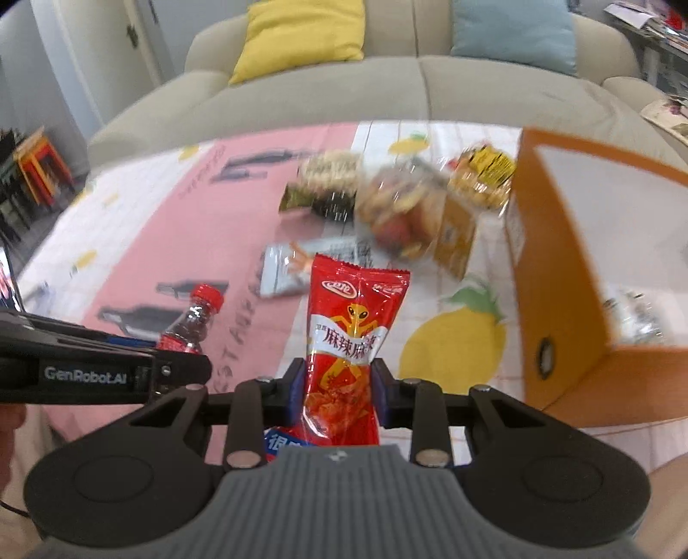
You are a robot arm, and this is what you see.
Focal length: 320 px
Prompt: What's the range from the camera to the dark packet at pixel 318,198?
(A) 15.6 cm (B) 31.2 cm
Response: (B) 31.2 cm

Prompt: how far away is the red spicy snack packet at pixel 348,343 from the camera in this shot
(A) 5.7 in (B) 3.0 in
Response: (A) 5.7 in

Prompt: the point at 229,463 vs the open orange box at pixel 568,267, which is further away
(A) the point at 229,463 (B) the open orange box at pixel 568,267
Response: (B) the open orange box at pixel 568,267

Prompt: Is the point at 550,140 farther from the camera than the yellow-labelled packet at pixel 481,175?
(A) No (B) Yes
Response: (A) No

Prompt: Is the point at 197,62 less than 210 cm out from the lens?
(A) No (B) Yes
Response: (B) Yes

